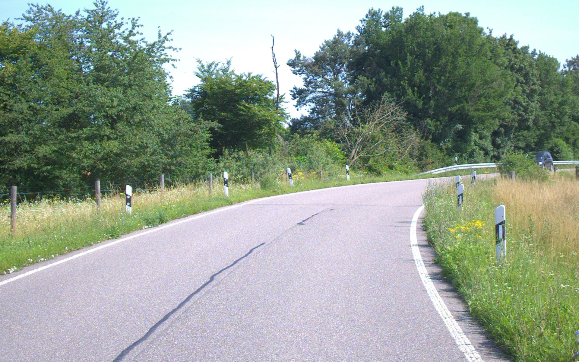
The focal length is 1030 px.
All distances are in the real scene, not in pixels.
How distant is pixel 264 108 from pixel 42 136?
1295cm

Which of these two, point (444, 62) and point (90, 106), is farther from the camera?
point (444, 62)

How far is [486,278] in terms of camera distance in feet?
37.5

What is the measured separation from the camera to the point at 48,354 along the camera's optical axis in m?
8.31

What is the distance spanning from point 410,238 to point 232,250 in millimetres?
4235

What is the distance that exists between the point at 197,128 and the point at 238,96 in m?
6.55

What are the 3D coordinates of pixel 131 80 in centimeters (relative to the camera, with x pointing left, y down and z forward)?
(770, -474, 5112)

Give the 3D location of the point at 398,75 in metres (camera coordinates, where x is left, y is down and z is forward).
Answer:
(-8.20, -7.47, 76.63)

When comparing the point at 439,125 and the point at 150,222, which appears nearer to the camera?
the point at 150,222

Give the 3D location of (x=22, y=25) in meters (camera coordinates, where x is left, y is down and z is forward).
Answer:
(13.82, -7.86, 53.81)

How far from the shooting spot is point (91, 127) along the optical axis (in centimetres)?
5629

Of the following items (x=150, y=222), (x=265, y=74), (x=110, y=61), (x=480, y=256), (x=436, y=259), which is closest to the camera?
(x=480, y=256)

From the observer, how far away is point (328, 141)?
220 ft

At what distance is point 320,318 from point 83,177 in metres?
41.4

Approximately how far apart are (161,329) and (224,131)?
168 ft

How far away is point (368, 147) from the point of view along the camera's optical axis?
67513 millimetres

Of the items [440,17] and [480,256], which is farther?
[440,17]

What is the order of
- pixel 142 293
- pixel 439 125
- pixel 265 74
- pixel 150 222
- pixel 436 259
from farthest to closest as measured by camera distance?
pixel 439 125 → pixel 265 74 → pixel 150 222 → pixel 436 259 → pixel 142 293

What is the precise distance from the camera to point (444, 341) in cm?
883

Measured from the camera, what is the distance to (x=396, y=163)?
6778 centimetres

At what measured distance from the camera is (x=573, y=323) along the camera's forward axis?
8188 mm

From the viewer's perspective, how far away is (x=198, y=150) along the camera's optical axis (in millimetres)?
54502

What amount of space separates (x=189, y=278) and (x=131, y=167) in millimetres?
37979
